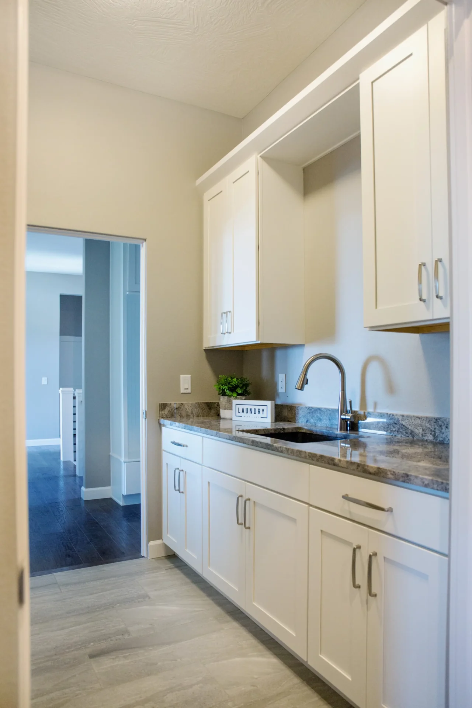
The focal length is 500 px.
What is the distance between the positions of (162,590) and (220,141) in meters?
2.86

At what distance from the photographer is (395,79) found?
181 cm

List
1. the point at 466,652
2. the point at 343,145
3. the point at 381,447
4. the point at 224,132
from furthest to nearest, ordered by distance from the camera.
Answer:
the point at 224,132, the point at 343,145, the point at 381,447, the point at 466,652

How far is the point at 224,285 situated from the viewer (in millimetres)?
3094

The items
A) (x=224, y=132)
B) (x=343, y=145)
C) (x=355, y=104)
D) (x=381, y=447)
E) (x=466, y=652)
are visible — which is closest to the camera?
(x=466, y=652)

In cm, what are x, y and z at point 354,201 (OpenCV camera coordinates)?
(59, -76, 250)

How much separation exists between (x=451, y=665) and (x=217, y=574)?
141 cm

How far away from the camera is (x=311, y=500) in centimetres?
176

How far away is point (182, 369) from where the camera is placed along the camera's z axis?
3.31 meters

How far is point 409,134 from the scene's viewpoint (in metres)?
1.75

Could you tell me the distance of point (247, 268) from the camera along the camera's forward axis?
2820 millimetres

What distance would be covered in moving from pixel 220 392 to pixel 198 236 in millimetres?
1067

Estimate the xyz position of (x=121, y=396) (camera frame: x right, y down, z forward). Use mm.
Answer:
(-1031, 388, 4555)

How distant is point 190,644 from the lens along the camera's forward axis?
2133 millimetres

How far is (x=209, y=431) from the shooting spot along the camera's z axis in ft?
8.25

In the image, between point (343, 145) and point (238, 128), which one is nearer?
point (343, 145)

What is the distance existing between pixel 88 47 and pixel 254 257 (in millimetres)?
1460

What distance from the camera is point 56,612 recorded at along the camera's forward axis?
96.2 inches

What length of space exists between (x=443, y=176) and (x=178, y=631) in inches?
83.6

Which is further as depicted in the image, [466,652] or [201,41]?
[201,41]

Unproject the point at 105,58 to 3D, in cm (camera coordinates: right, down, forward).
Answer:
(-74, -167, 284)

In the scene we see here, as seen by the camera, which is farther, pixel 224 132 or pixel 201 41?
pixel 224 132

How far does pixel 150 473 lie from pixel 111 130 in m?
2.15
